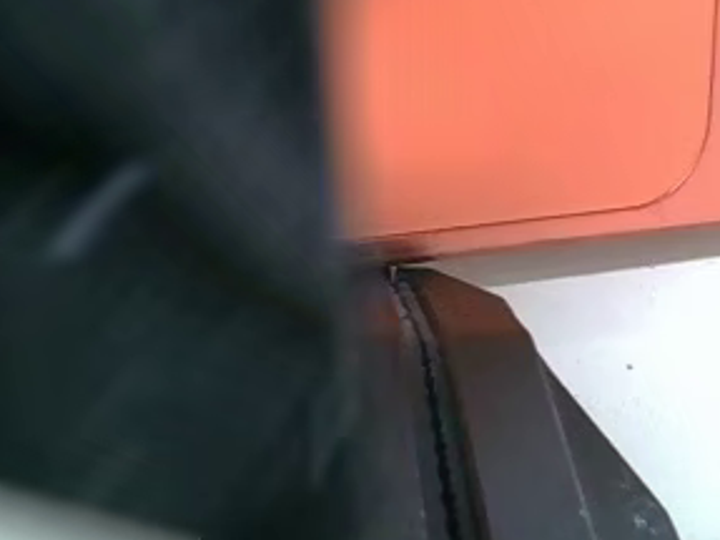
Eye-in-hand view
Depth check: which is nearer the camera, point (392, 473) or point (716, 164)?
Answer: Point (392, 473) is nearer the lens.
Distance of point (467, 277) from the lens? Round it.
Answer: It's roughly 11cm from the lens.
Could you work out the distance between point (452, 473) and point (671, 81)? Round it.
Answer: Roughly 5cm in a straight line.
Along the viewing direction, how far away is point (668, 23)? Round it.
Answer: Looks like 10cm.
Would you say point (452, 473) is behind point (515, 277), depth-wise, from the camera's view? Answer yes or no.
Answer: No
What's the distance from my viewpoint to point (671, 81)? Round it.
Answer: About 10cm.
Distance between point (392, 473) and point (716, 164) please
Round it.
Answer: Close to 5cm.
